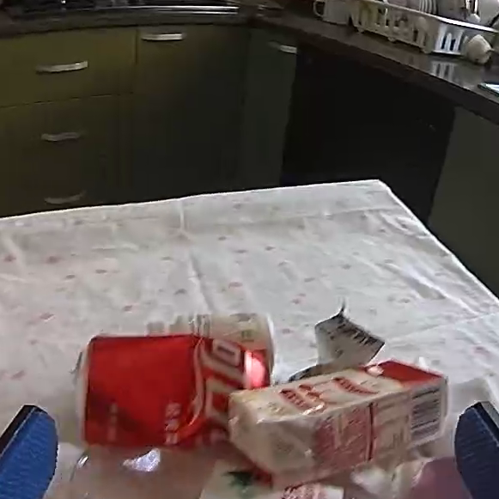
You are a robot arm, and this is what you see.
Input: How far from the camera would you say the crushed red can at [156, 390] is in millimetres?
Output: Roughly 283 mm from the viewpoint.
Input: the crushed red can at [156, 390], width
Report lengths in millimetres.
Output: It measures about 87 mm.
